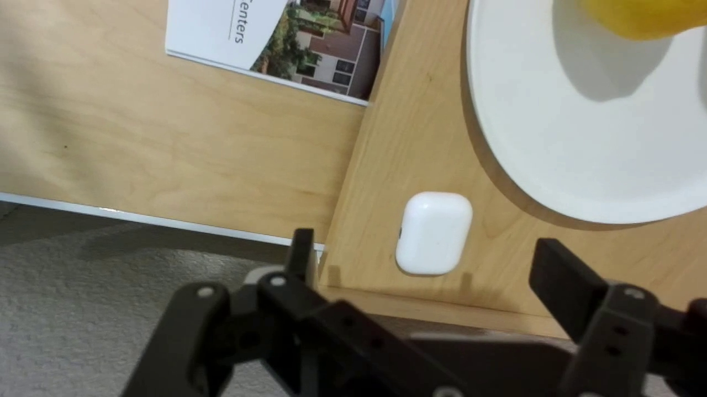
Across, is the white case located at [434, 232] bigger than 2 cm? Yes.
